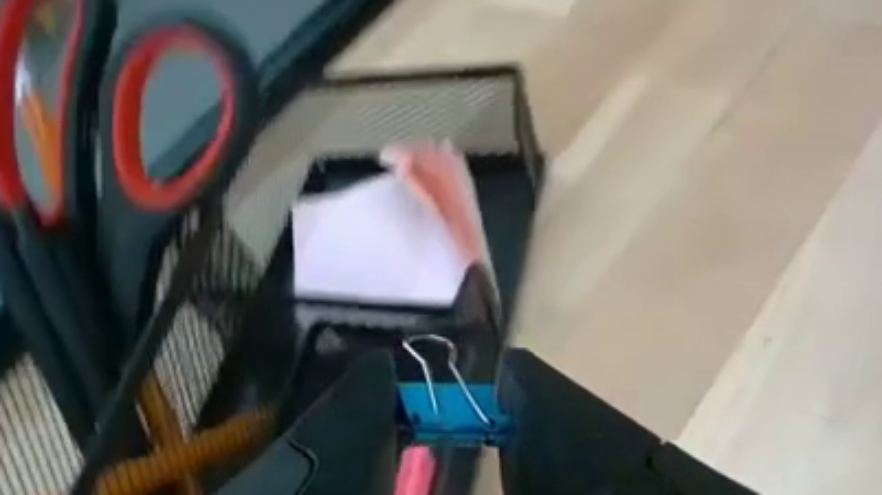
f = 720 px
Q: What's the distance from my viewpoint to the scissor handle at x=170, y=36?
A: roughly 0.171 m
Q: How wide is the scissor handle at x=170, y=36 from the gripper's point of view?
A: roughly 0.038 m
